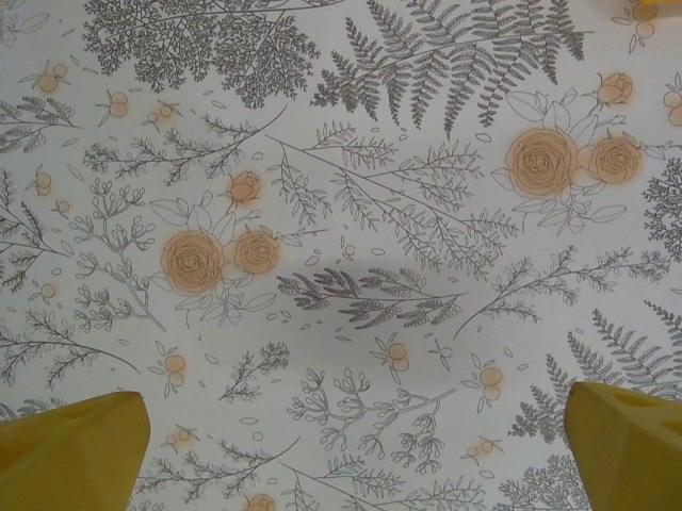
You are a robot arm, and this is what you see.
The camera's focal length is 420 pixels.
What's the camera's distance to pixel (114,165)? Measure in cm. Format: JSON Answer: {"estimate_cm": 25.6}
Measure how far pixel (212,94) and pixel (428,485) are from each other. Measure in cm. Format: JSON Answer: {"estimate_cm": 27.4}
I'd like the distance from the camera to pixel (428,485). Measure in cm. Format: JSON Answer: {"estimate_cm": 25.5}
